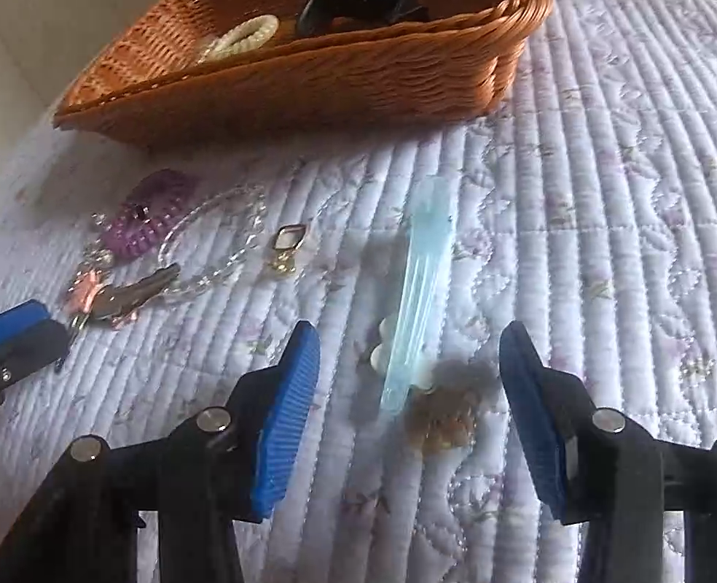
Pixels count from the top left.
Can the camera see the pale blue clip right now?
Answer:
yes
